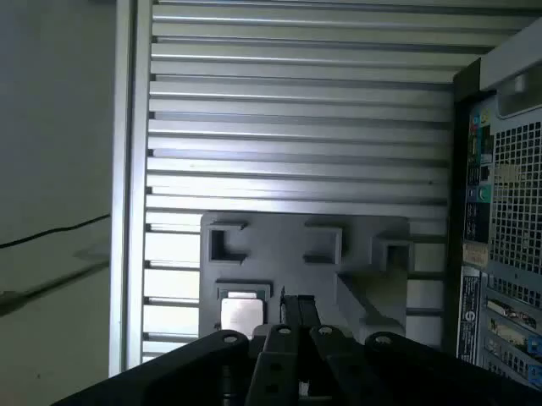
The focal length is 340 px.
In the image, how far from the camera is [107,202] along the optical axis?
1.209 meters

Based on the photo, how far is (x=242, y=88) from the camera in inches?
13.77

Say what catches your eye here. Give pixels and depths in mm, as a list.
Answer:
- grey fixture (288,233): 349 mm

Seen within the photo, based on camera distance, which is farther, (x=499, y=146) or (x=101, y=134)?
(x=101, y=134)

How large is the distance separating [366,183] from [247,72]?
17.0 centimetres

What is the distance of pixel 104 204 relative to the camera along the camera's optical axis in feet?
3.970

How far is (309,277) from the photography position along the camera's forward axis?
35.0 cm

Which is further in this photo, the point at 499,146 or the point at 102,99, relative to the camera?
the point at 102,99

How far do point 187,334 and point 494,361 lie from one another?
303 mm

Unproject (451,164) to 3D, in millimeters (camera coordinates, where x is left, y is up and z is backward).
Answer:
(-181, 43, -335)

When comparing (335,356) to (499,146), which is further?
(499,146)

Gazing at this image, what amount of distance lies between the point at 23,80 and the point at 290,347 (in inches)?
59.59

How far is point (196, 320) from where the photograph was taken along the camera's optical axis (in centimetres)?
36.0

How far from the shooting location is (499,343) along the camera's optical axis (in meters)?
0.301

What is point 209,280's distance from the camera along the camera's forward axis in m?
0.350

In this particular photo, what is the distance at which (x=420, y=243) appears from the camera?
352mm

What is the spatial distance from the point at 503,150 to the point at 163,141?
0.319 meters

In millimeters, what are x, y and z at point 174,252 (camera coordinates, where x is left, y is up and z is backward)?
(104, -49, -358)
